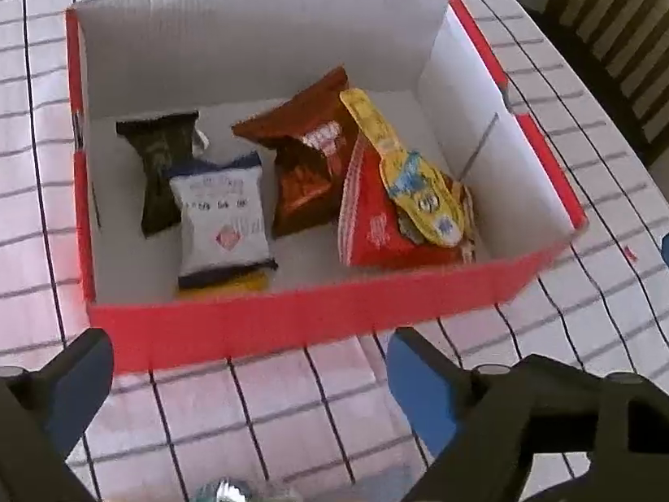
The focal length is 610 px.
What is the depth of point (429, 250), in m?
0.36
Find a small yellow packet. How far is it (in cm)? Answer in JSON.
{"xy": [413, 182], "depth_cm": 37.5}
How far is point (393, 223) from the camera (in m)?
0.36
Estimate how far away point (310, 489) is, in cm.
31.2
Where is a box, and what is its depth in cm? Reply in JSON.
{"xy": [219, 54], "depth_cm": 42.1}
